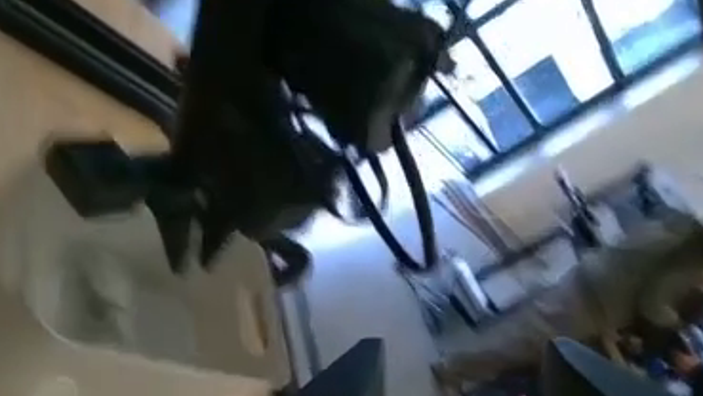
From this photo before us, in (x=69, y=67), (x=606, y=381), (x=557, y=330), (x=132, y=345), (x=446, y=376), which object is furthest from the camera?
(x=446, y=376)

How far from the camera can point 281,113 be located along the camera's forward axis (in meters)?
0.34

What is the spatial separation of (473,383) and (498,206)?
6.029 ft

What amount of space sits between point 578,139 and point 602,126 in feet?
0.61

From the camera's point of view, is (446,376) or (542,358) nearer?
(542,358)

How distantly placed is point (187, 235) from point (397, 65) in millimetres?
179

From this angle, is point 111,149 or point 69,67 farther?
point 69,67

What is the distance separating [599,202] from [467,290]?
2.919 feet

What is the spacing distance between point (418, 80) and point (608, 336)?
245.2 centimetres

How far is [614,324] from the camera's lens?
2447 mm

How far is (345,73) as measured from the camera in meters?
0.31

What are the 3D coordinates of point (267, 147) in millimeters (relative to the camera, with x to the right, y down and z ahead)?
(-45, -27, 348)

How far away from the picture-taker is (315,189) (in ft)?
1.14

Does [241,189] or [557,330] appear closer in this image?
[241,189]

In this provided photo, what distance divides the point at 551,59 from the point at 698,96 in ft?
3.30

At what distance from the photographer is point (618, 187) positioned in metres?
3.29

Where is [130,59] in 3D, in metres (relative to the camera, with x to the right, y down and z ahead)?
(-0.214, -0.133, 0.646)

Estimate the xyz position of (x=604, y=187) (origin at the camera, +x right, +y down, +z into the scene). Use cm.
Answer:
(140.4, -6.0, 332.4)

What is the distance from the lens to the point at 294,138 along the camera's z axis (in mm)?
343

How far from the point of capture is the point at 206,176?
0.37 metres

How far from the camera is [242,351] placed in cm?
48.4

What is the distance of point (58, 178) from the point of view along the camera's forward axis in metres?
0.35

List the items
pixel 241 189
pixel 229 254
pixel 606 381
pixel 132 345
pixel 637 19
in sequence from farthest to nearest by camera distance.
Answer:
pixel 637 19
pixel 229 254
pixel 132 345
pixel 241 189
pixel 606 381
